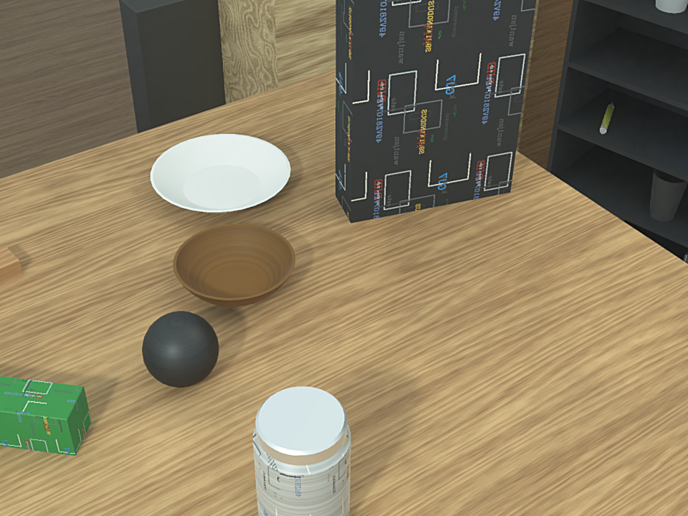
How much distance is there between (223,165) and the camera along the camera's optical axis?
116.9 centimetres

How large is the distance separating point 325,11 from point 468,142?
1167 millimetres

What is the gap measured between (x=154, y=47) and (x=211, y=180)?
1.20m

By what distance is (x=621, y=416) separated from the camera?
878 millimetres

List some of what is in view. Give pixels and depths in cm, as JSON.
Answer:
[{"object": "ball", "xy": [180, 349], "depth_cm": 85.8}, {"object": "plate", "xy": [220, 173], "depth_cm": 115.7}]

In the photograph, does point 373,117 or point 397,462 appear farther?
point 373,117

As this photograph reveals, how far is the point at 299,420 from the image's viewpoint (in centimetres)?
72.7

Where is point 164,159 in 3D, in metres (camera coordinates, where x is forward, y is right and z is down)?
(1.145, -0.202, -0.111)

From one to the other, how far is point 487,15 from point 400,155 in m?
0.17

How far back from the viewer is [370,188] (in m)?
1.07

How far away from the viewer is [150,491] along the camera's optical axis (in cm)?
81.2

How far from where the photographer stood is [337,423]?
2.378 feet

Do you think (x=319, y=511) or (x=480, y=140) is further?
(x=480, y=140)

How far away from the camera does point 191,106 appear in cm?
239.6

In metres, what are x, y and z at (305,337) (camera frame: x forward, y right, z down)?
(0.952, -0.036, 0.075)

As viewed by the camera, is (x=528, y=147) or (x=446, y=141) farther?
(x=528, y=147)

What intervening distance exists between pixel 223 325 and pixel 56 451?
0.20 meters

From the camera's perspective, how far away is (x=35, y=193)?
1.13 metres
